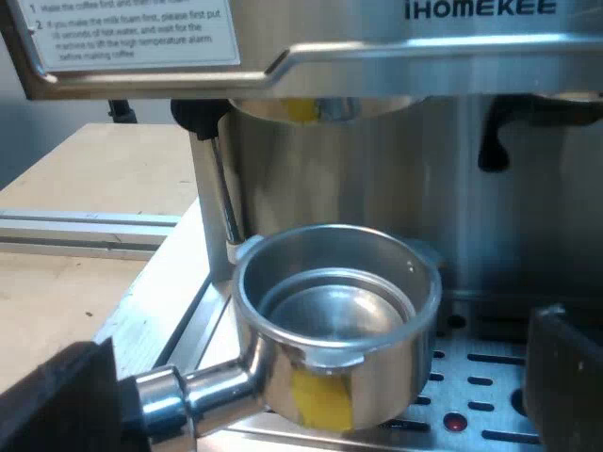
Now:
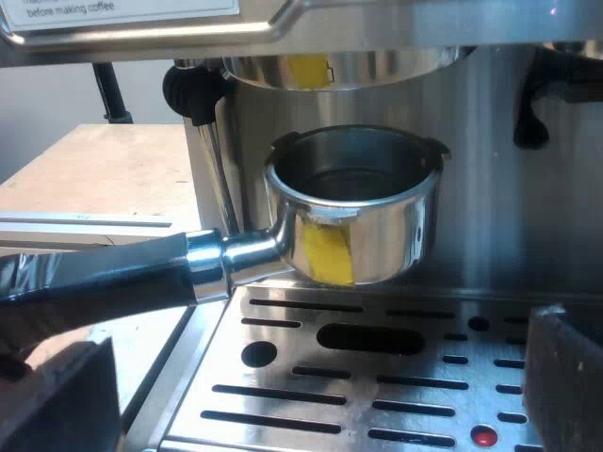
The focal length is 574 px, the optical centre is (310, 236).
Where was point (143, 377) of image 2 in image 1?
[151, 367]
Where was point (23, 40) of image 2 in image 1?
[55, 80]
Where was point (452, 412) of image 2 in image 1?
[428, 401]
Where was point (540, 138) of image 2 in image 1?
[501, 163]
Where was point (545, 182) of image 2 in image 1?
[516, 194]
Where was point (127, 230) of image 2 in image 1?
[133, 229]
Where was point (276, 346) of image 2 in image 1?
hidden
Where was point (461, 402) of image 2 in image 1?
[436, 392]
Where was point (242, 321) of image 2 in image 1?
hidden
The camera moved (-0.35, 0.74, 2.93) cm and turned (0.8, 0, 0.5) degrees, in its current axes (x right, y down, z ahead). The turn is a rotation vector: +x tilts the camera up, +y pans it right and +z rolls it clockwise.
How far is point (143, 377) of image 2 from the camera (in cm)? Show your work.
Match in image 1: (151, 367)
Lens distortion: small
Without the rotation = (151, 367) rotated by (-0.8, 0, -0.5) degrees = (152, 377)
Disparity in x = 152 - 143 = 9 px, too small to triangulate
Estimated depth ≈ 30.1 cm
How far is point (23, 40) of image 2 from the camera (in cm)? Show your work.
Match in image 1: (55, 80)
Lens distortion: small
Without the rotation = (55, 80) rotated by (-0.8, 0, -0.5) degrees = (55, 91)
Disparity in y = 91 - 40 = 51 px
Pixels from centre = 91 - 236 = -145 px
Depth = (focal length × move down - pixels from centre × move ahead) / disparity = (574 × 0.74 - (-145) × 2.93) / 51 = (424.76 - (-424.85)) / 51 = 849.61 / 51 = 16.7 cm
